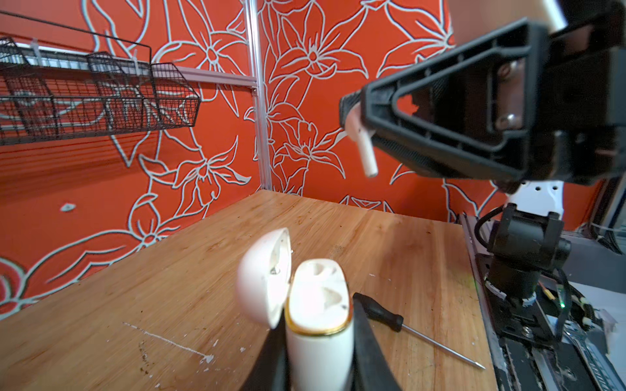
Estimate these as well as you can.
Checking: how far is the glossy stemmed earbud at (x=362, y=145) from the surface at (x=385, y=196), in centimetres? 70.4 cm.
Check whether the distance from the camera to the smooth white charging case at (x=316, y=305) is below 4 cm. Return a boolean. False
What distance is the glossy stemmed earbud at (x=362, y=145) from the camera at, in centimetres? 9.6 cm.
